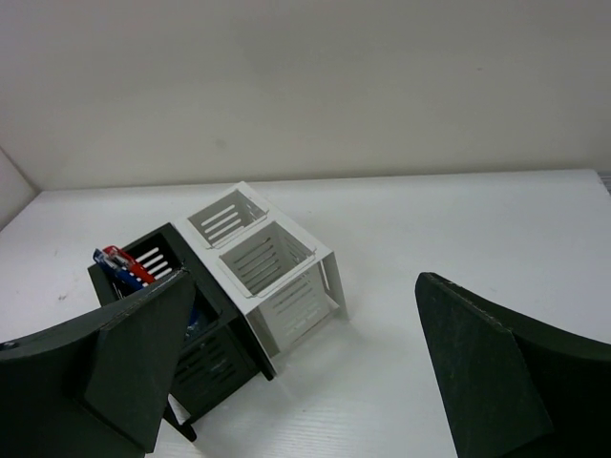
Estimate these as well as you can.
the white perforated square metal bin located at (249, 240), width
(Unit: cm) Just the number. 10.3
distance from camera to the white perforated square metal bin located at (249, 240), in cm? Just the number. 41.7
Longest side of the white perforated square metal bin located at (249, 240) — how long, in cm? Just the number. 20.2
